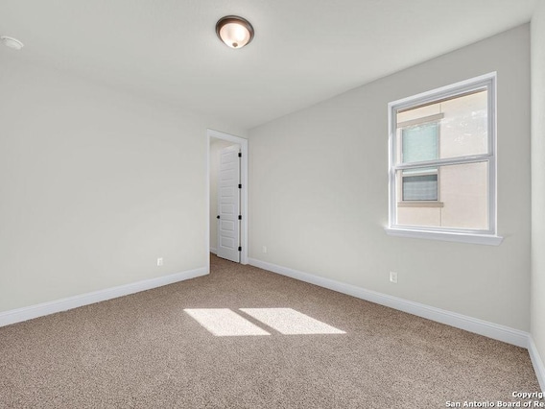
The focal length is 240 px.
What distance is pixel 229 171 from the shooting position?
201 inches

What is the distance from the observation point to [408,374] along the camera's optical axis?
68.4 inches

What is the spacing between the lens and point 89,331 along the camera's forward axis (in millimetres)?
2249

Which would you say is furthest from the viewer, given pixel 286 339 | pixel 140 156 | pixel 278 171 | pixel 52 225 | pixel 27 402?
pixel 278 171

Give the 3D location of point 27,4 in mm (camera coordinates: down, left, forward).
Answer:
(-1473, 1807, 1770)

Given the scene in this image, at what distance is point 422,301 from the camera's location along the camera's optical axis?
2623 millimetres

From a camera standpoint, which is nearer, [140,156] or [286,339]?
[286,339]

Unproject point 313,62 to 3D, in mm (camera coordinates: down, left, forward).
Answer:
(-1489, -425, 2582)

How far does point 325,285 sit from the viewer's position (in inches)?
138

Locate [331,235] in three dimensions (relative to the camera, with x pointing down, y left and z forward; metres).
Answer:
(0.44, -0.83, 3.47)

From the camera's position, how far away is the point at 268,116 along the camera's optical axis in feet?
13.7

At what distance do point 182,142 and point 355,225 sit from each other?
2.82 m

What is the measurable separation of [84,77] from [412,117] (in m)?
3.81

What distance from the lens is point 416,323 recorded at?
2.49 metres

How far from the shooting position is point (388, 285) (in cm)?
289

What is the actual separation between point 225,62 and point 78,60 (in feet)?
4.93

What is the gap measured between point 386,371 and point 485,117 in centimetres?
239

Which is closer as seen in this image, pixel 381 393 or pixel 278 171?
pixel 381 393

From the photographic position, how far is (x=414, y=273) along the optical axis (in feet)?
8.78

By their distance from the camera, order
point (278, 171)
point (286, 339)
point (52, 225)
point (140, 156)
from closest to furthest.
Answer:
point (286, 339)
point (52, 225)
point (140, 156)
point (278, 171)

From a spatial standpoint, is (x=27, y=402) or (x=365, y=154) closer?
(x=27, y=402)

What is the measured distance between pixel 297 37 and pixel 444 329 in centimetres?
303

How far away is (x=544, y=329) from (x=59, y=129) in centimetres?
461
